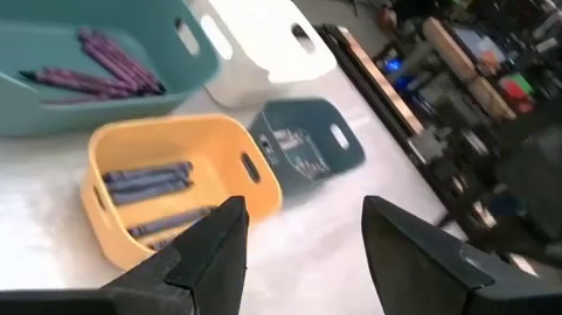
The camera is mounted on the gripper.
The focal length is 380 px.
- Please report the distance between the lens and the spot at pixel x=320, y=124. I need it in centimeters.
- About 52 centimeters.
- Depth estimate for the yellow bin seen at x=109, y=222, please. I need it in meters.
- About 0.25 meters.
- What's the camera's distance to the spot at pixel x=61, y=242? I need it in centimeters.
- About 26 centimeters.
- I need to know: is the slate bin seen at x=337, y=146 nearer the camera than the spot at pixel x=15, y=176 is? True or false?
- False.
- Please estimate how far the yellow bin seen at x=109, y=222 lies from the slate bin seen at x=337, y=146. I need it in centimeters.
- About 33 centimeters.
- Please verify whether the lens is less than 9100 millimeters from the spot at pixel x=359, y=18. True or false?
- True.
